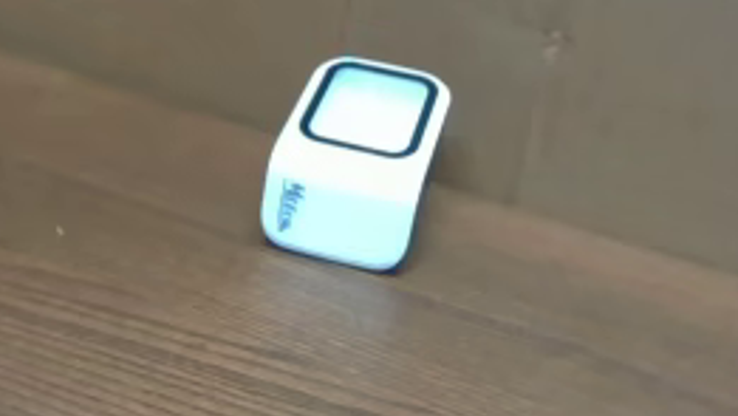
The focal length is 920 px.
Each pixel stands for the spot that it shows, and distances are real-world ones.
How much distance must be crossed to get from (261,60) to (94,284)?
0.283 meters

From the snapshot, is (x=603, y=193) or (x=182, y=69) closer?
(x=603, y=193)

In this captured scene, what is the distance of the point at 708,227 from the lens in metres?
0.606

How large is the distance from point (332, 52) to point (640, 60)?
219mm

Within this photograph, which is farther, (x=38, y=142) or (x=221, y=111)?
(x=221, y=111)

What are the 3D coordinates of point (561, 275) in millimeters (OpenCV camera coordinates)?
(117, 42, 565)

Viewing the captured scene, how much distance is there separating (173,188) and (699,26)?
345mm

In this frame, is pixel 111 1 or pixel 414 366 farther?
pixel 111 1

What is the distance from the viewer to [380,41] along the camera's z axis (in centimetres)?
65.8

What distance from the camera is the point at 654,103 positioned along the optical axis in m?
0.593

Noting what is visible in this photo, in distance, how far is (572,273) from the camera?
1.877ft

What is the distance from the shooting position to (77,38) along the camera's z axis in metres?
0.774

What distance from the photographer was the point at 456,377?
450 mm

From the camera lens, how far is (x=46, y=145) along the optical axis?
62.7 cm

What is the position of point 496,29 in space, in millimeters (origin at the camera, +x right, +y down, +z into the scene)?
(85, -120, 621)

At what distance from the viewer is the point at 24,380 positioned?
1.302 ft

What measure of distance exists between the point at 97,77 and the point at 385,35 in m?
0.272
